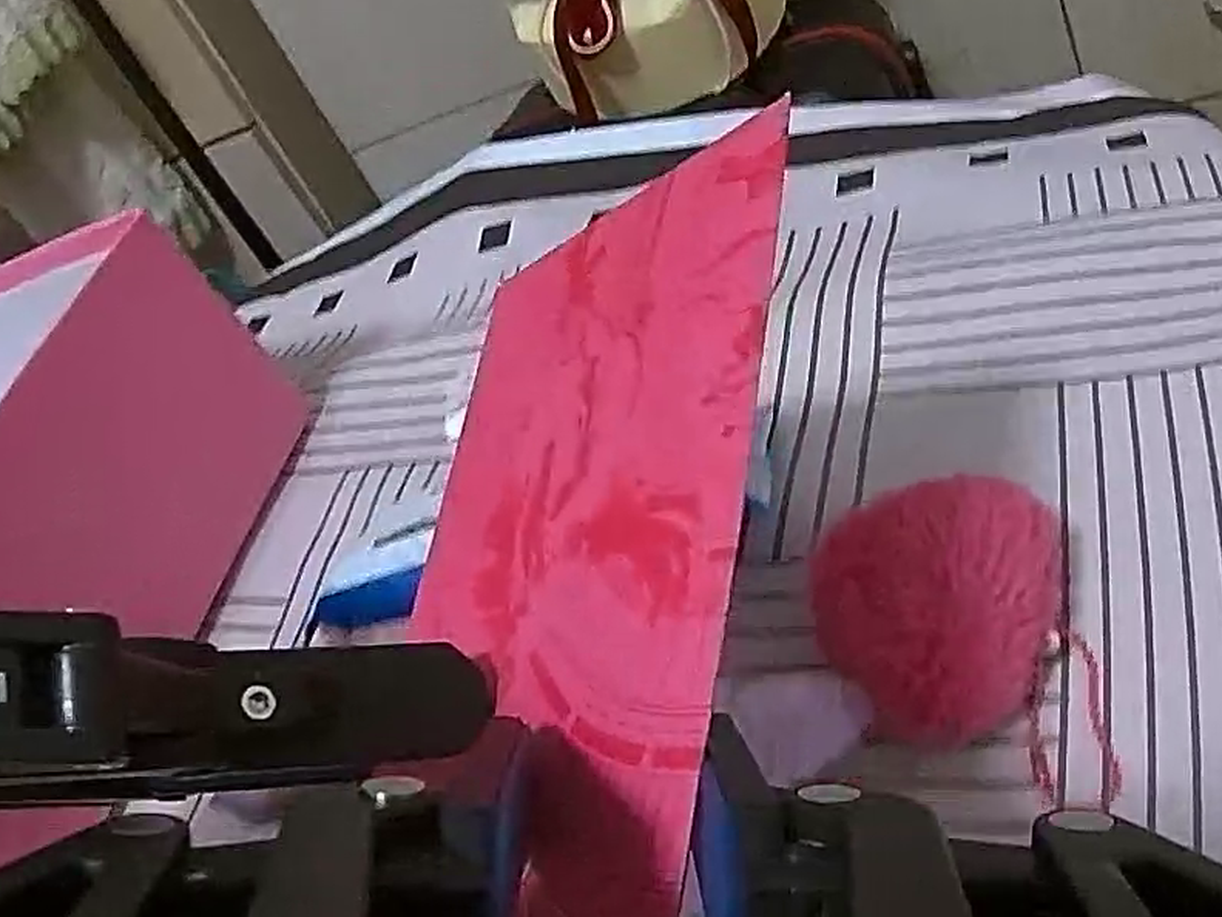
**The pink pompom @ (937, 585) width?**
Just about 55mm.

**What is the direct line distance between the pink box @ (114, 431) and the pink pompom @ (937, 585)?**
Around 270mm.

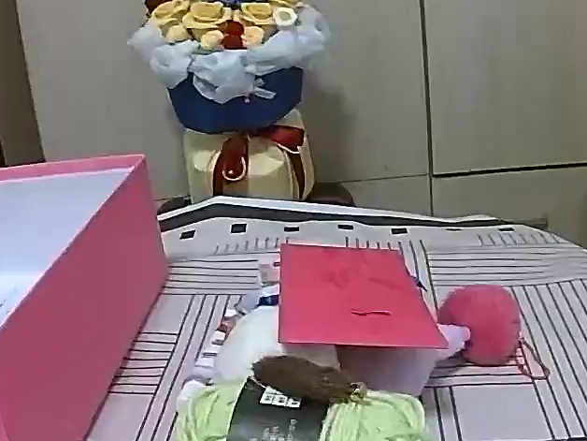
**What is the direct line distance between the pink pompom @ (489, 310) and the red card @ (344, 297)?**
Around 109mm.

